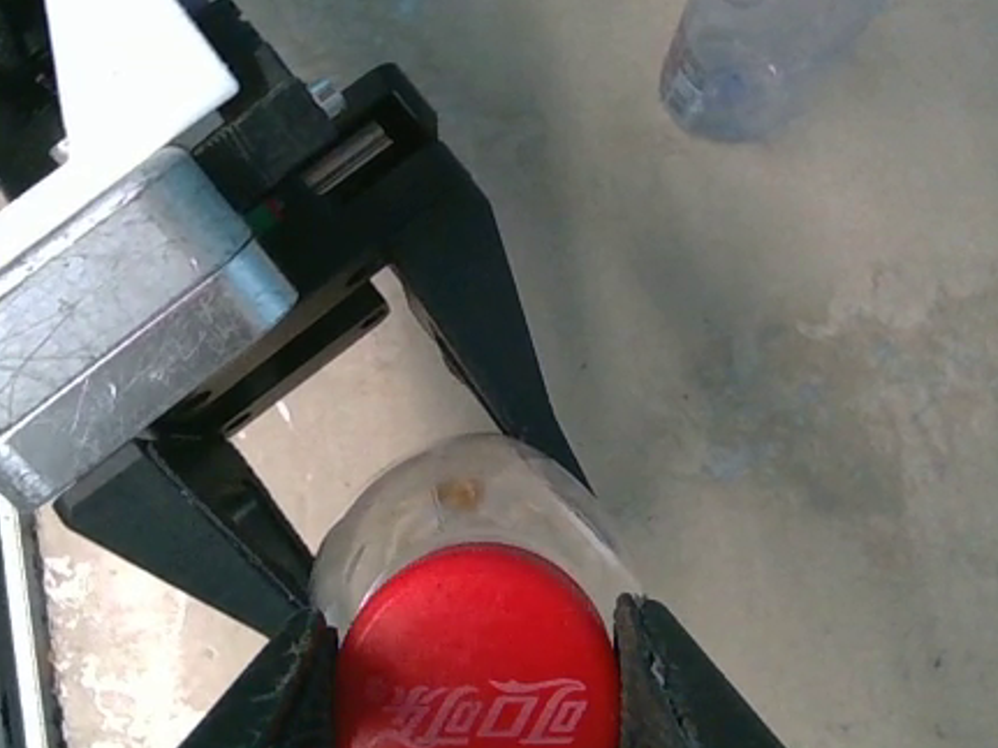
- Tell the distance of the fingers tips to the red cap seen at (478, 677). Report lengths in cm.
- 0.5 cm
